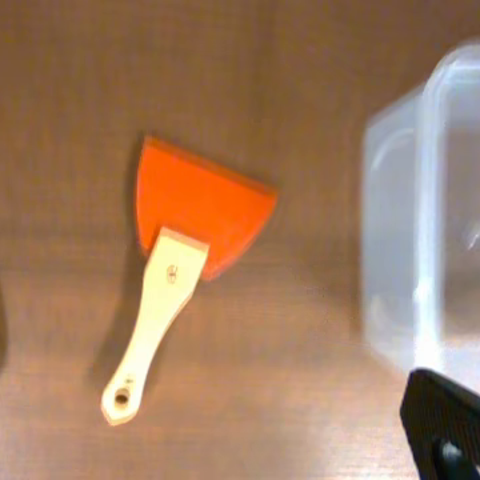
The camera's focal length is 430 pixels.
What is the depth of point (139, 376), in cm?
28.5
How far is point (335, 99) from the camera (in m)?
0.304
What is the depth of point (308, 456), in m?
0.311
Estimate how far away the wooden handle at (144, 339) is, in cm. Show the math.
Physical size ≈ 13.4 cm
Opposite edges: (111, 424), (186, 237)
Apparent size = √((186 - 111)² + (424 - 237)²) = 201 px
Distance = focal length × physical size / apparent size = 430 × 13.4 / 201 = 28.7 cm
